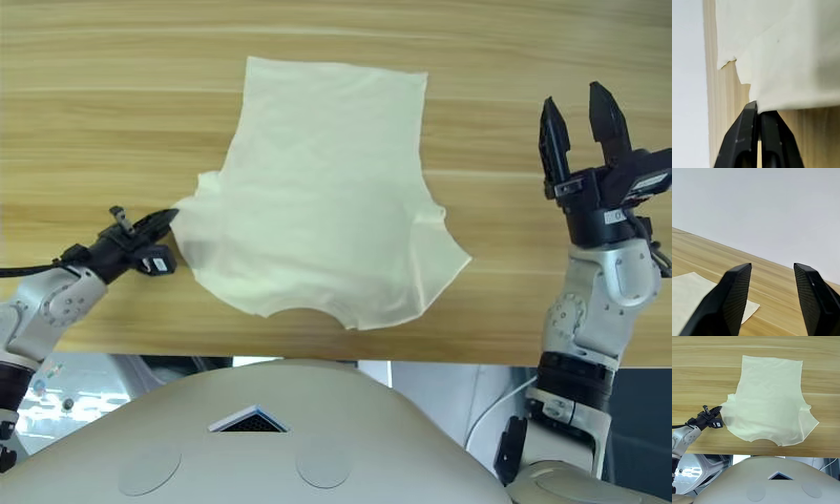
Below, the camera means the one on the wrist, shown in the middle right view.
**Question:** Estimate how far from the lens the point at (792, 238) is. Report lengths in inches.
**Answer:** The depth is 22.9 in.

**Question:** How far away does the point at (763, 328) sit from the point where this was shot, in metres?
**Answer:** About 0.219 m from the camera.

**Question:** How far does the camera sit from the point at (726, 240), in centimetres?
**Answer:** Around 70.7 cm.

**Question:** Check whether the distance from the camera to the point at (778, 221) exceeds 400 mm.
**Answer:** yes

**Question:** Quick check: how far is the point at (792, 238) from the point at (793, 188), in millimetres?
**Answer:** 242 mm or so.

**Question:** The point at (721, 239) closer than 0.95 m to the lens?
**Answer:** yes

